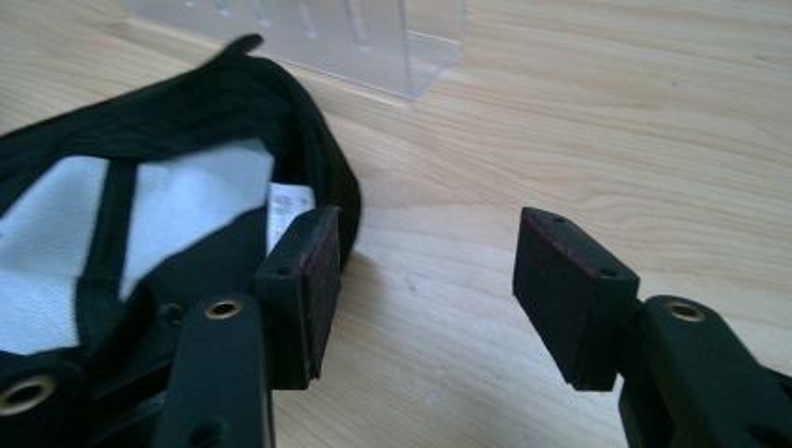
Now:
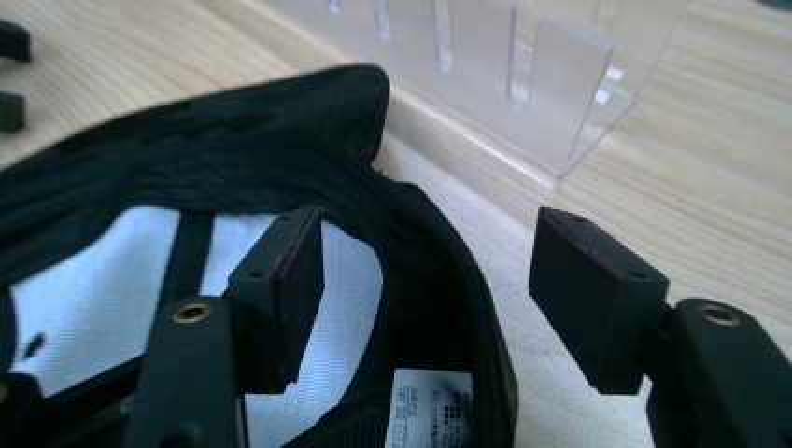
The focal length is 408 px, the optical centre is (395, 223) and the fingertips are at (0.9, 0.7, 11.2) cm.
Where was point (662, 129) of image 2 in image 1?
[483, 60]
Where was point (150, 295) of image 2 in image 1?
[87, 216]
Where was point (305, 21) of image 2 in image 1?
[206, 34]
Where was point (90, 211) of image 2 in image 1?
[28, 174]
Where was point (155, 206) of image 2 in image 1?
[86, 155]
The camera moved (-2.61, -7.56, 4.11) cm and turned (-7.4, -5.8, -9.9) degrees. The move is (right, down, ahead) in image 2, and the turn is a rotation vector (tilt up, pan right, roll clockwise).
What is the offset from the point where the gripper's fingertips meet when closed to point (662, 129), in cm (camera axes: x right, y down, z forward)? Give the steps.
Match in image 1: (483, 60)
Lens distortion: small
Without the rotation = (483, 60) rotated by (7.4, 5.8, 9.9) degrees = (569, 12)
Disparity in y = 12 - 129 = -117 px
Pixels from centre = 12 - 223 = -211 px
Depth = (focal length * move down - pixels from centre * move ahead) / disparity = (408 * (-7.56) - (-211) * 4.11) / (-117) = (-3084.48 - (-867.21)) / (-117) = -2217.27 / (-117) = 19.0 cm
Right of the camera = (x - centre x) * depth / focal length = (662 - 395) * 19.0 / 408 = 12.4 cm
Down from the camera = (y - centre y) * depth / focal length = (129 - 223) * 19.0 / 408 = -4.4 cm
From the fingertips = (right, down, depth) - fingertips = (12.4, -4.4, 19.0) - (0.9, 0.7, 11.2) = (11.5, -5.1, 7.8) cm
Between the fingers? no
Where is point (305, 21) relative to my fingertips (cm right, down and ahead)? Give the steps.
Match in image 1: (206, 34)
Lens distortion: small
Without the rotation = (206, 34) rotated by (7.4, 5.8, 9.9) degrees = (282, -54)
Disparity in y = -54 - 21 = -75 px
Pixels from centre = -54 - 223 = -277 px
Depth = (focal length * move down - pixels from centre * move ahead) / disparity = (408 * (-7.56) - (-277) * 4.11) / (-75) = (-3084.48 - (-1138.47)) / (-75) = -1946.01 / (-75) = 25.9 cm
Right of the camera ≈ -5.8 cm
Down from the camera ≈ -13.0 cm
From the fingertips = (right, down, depth) - fingertips = (-5.8, -13.0, 25.9) - (0.9, 0.7, 11.2) = (-6.7, -13.7, 14.7) cm
Between the fingers? no
